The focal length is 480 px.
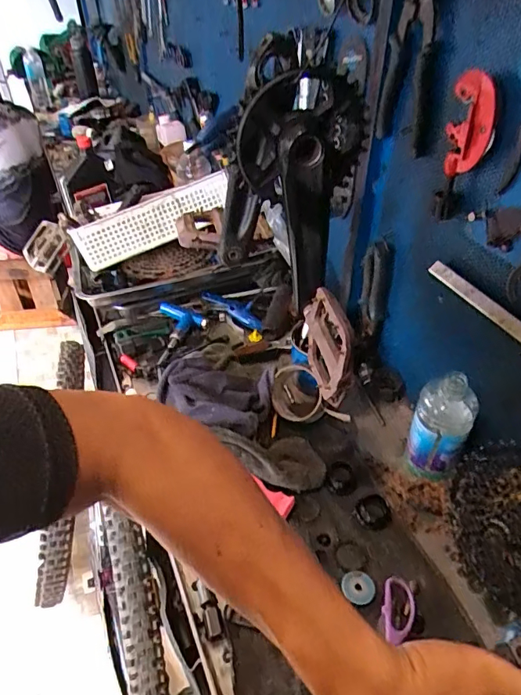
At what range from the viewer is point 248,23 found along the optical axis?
0.901 meters

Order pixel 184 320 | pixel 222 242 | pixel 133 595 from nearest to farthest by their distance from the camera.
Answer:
pixel 222 242, pixel 133 595, pixel 184 320

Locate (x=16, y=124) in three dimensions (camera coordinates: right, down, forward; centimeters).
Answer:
(-92.7, -84.9, 182.2)

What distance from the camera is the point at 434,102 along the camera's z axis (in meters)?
0.564

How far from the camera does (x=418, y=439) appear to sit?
638 millimetres

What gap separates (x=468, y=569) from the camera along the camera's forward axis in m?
0.571

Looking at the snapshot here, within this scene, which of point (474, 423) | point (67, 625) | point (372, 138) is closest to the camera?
point (474, 423)

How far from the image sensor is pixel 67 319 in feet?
7.546

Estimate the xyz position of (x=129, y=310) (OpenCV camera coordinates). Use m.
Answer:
(-0.256, -0.073, 0.938)

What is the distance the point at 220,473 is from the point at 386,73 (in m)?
0.547

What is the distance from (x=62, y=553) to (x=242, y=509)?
89.9 cm

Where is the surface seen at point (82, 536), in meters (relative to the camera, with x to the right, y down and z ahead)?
(-0.541, 0.575, 1.457)

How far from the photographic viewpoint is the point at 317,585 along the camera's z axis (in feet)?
1.017

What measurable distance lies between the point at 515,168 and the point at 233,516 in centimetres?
43.1

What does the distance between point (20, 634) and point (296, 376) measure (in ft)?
2.893

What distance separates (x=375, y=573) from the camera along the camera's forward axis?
572 mm

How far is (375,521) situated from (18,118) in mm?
2005

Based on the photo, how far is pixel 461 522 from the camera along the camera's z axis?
21.79 inches

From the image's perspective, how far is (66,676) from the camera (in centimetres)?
125.9

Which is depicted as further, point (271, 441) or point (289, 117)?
point (271, 441)

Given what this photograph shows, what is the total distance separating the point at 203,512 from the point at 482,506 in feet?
1.196

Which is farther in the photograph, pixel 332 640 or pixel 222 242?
pixel 222 242

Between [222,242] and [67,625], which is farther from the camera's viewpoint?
[67,625]
